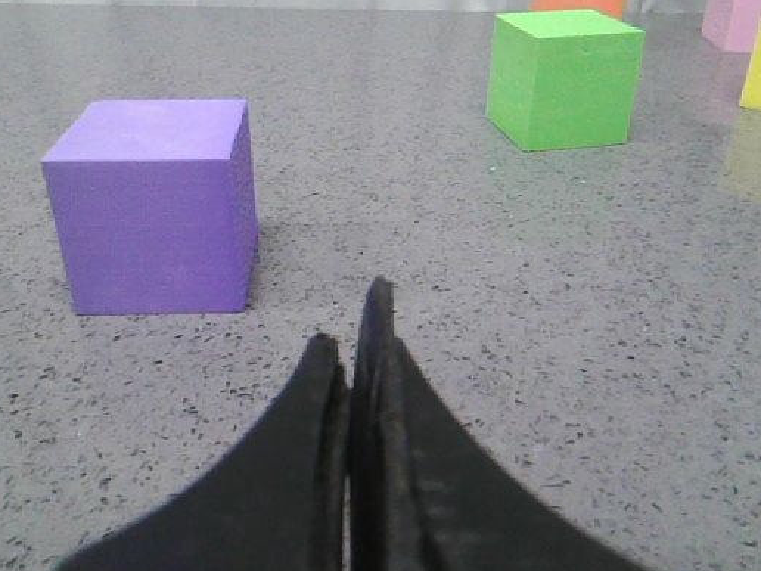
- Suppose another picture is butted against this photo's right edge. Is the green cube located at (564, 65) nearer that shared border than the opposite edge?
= yes
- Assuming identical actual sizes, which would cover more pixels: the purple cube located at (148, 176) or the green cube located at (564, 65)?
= the purple cube
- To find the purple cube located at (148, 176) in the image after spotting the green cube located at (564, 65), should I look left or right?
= left
